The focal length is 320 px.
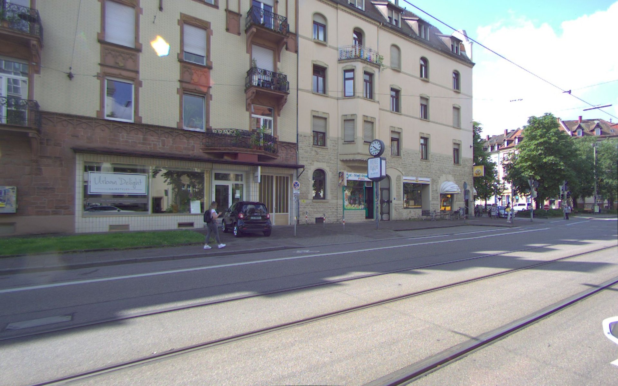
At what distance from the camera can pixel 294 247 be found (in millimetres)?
11397

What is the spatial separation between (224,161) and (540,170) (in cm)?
4265

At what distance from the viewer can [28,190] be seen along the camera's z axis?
13.1 m

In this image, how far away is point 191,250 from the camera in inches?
405

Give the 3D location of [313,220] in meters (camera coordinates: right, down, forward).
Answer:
(0.15, 1.64, 21.19)

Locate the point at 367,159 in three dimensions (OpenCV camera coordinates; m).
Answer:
(3.34, -2.05, 18.88)

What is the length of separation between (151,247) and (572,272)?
11316mm

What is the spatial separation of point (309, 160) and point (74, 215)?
1295cm

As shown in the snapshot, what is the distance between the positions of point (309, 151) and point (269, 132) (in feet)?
9.85

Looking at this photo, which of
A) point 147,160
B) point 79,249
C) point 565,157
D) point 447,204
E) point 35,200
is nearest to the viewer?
point 79,249

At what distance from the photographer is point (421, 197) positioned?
28.8 m

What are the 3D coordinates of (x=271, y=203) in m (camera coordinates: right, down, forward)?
(-2.49, 0.46, 19.77)

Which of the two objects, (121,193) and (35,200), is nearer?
(35,200)

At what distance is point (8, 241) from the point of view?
9.82 m

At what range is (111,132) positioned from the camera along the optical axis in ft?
48.6

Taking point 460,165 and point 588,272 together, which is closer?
point 588,272

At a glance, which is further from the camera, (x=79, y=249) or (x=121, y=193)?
(x=121, y=193)

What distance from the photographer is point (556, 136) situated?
41971 millimetres

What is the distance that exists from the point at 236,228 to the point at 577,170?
5116 centimetres

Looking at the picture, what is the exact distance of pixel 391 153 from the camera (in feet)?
84.3

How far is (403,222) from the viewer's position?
22.0 m

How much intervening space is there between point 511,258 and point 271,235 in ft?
29.6

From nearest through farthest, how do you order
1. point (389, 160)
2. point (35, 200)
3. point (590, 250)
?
point (590, 250) → point (35, 200) → point (389, 160)
